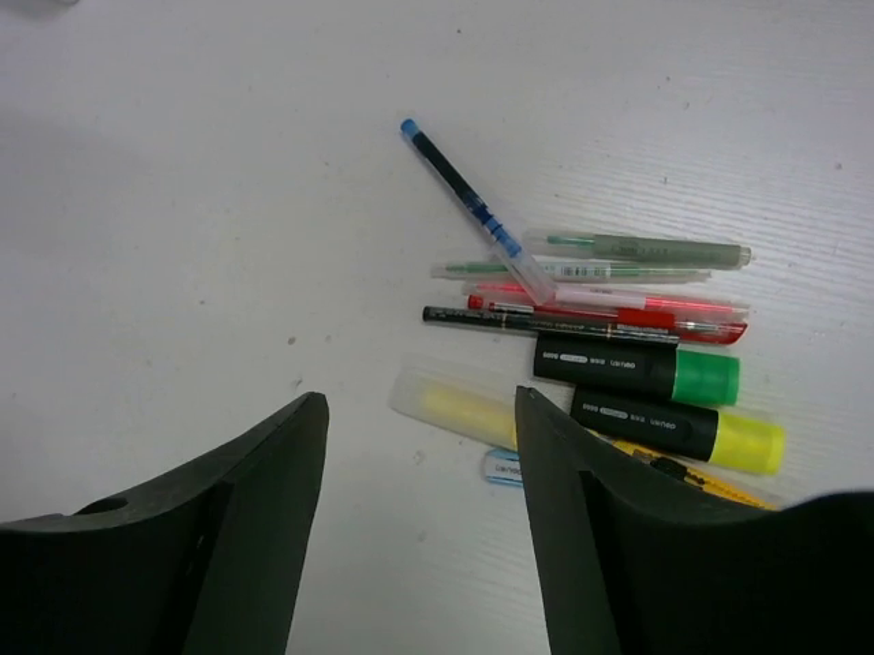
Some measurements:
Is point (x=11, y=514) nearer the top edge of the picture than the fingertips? No.
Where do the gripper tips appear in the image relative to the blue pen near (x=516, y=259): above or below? Below.
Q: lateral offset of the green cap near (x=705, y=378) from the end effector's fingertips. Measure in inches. Right by 5.6 inches.
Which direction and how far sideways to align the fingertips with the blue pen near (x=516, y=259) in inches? Right by 1.9 inches.
